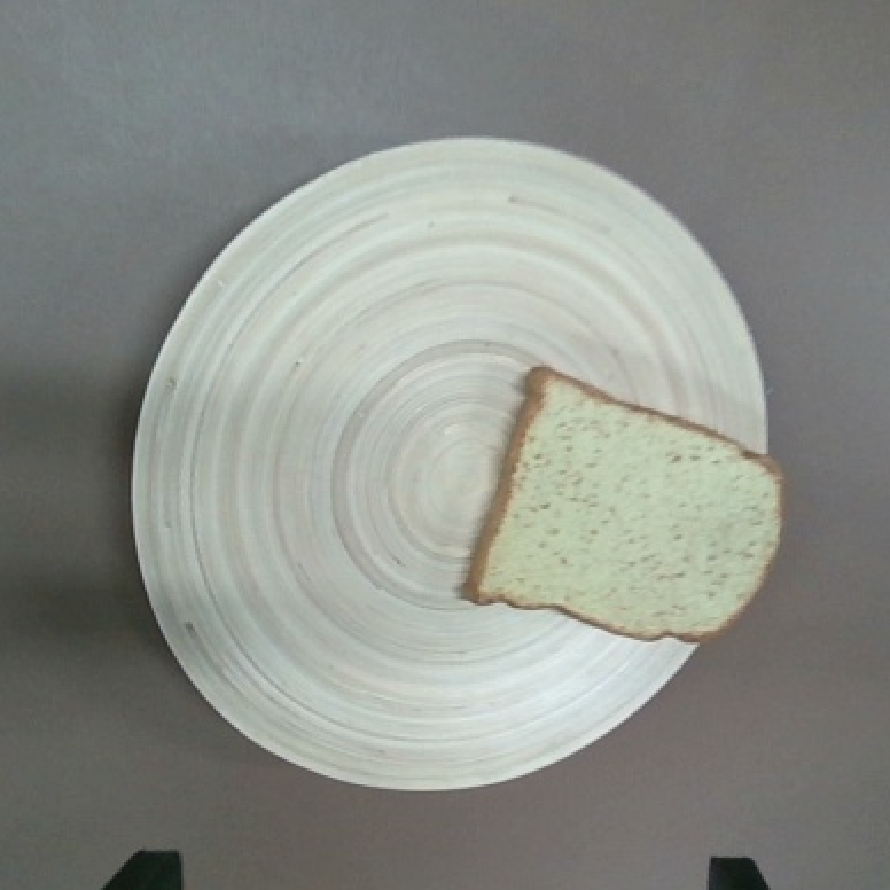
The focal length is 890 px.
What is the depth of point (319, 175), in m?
0.367
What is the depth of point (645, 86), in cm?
40.6
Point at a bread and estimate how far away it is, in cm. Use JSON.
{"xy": [631, 521], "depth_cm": 42.7}
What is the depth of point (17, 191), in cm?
32.8
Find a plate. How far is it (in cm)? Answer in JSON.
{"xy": [347, 356], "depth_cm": 38.1}
